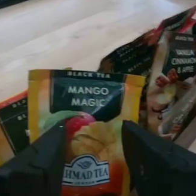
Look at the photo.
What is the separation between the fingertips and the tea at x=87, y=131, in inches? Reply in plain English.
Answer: Straight-line range from the fingertips to the tea at x=87, y=131: 0.5 in.
